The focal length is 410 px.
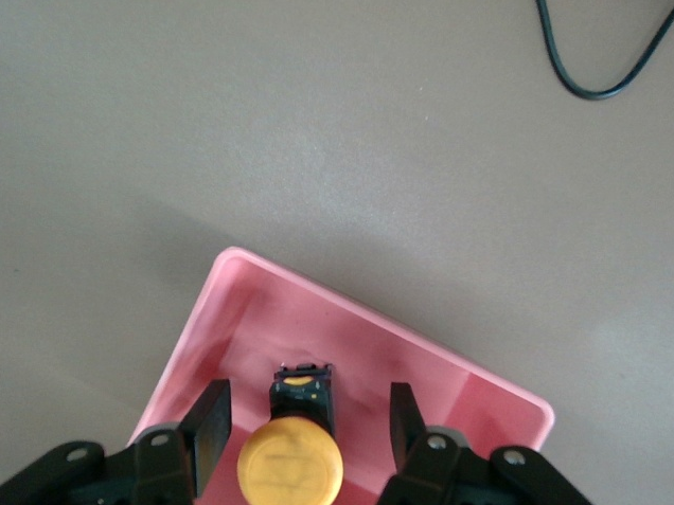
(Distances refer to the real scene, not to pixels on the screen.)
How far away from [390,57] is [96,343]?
22.7 centimetres

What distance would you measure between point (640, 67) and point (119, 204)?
293 mm

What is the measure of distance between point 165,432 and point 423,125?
187 mm

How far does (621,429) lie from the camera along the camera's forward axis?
0.750 feet

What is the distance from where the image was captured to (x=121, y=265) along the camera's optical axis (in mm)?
228

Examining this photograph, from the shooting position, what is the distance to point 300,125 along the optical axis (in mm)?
223

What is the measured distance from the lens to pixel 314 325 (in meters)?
0.226

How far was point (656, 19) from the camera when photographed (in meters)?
0.218

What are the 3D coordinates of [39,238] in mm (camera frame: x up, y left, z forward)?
(8, 165, 227)

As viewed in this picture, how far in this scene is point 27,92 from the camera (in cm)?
22.4

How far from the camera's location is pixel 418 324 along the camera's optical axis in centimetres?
22.7

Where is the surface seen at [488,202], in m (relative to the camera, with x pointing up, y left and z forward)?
(0.027, -0.083, 0.224)

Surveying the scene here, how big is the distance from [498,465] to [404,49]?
0.202 m

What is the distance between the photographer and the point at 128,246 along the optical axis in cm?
22.7

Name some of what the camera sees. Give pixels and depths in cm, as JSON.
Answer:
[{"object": "pink-red box", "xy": [369, 317], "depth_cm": 17.9}, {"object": "yellow button", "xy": [289, 464], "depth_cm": 14.5}]
